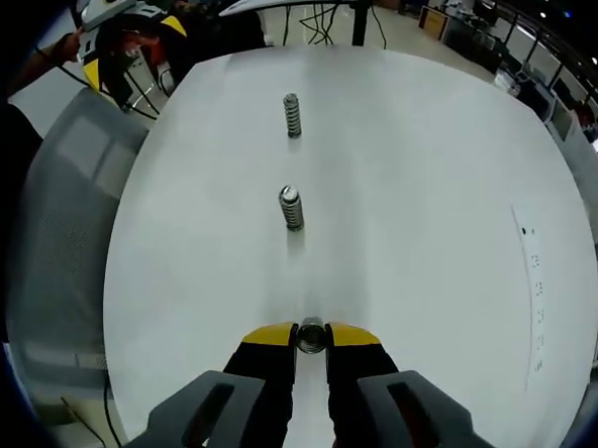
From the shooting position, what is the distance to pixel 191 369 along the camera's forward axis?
0.486 feet

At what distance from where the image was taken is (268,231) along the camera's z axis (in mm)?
197

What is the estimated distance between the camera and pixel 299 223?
183 mm

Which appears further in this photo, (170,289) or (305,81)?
(305,81)

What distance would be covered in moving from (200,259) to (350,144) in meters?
0.205

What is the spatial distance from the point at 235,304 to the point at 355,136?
22.6 cm

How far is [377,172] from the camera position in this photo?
0.713ft

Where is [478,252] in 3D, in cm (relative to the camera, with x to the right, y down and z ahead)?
(19.9, 3.0, 17.4)

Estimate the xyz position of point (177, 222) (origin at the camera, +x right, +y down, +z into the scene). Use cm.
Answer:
(-13.3, -0.3, 20.7)

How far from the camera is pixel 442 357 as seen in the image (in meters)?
0.138

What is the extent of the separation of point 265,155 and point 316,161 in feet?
0.193

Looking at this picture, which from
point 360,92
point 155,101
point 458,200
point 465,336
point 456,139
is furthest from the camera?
point 155,101

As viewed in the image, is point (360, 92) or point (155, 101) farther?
point (155, 101)

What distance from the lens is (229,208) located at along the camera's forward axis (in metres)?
0.209

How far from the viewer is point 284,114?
26.1cm

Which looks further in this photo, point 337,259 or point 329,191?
point 329,191

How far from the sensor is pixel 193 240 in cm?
19.8

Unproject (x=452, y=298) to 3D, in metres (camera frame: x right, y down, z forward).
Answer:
(0.149, 0.071, 0.160)

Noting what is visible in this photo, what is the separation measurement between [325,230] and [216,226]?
10.7 cm

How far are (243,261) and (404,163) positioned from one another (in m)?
0.204

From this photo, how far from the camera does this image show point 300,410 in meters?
0.132

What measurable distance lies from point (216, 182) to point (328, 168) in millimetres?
124

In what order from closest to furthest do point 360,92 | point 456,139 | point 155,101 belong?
point 456,139, point 360,92, point 155,101
